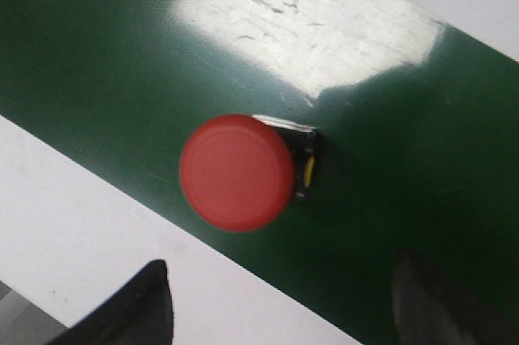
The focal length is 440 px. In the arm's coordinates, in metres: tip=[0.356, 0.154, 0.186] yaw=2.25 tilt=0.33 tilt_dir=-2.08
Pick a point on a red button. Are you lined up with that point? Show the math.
Red button: pixel (237, 165)
Going straight down, the gripper lands at: (312, 222)
Gap right in the image ≈ -0.017 m
Gap up in the image ≈ 0.033 m
Image right, in the arm's axes = (cos(yaw), sin(yaw)) = (cos(2.25), sin(2.25)) = (-0.628, 0.778)
Image up, in the arm's axes = (-sin(yaw), cos(yaw)) = (-0.778, -0.628)
Move = gap right * image right + gap up * image up = -0.017 * (-0.628, 0.778) + 0.033 * (-0.778, -0.628) = (-0.015, -0.034) m
New position = tip + move = (0.356, 0.154) + (-0.015, -0.034) = (0.341, 0.120) m
Distance to move = sqrt((-0.015)^2 + (-0.034)^2) = 0.037 m
Lined up (within 0.02 m)? 0.037 >= 0.02, so no
